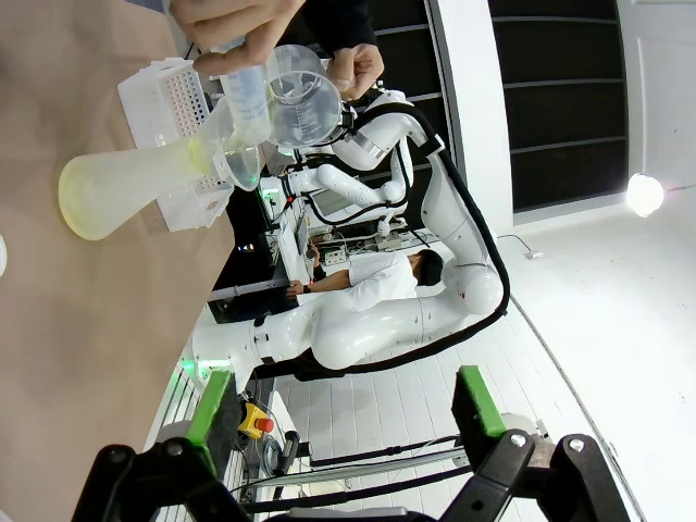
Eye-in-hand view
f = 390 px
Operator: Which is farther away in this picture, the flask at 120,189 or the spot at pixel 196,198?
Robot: spot at pixel 196,198
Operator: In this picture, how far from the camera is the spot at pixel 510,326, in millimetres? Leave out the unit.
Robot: 3538
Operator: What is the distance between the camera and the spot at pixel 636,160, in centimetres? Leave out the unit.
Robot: 472.3
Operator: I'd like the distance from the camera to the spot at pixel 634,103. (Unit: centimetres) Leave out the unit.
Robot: 432.2
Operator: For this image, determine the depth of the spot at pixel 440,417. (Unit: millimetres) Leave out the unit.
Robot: 2871
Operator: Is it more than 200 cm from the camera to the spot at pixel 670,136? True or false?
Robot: true
